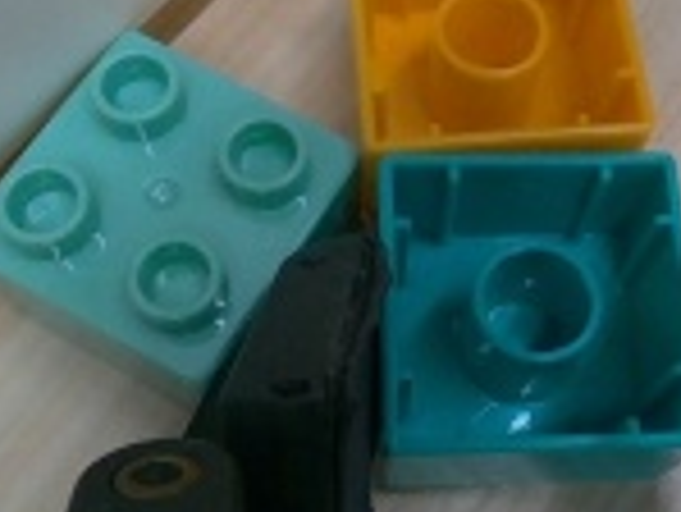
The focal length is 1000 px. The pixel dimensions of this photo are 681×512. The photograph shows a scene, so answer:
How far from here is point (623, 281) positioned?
9.3cm

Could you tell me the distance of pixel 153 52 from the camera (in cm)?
11.0

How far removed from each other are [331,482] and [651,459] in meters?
0.032

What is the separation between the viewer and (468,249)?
0.097 meters

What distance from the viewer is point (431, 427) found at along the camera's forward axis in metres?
0.091

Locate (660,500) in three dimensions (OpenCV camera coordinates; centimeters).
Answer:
(3.7, 2.8, 11.1)

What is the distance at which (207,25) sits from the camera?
0.451 feet

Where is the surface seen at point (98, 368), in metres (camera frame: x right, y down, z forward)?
(-0.028, 0.013, 0.120)

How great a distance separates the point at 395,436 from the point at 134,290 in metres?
0.031

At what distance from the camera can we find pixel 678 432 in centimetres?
8.4

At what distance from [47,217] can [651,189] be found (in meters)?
0.062

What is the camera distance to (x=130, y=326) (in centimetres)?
10.2

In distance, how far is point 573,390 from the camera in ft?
0.300

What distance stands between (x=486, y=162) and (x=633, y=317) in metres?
0.020

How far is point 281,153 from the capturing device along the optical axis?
0.109 meters

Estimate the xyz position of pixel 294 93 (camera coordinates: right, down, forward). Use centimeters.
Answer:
(-0.6, -2.1, 13.3)
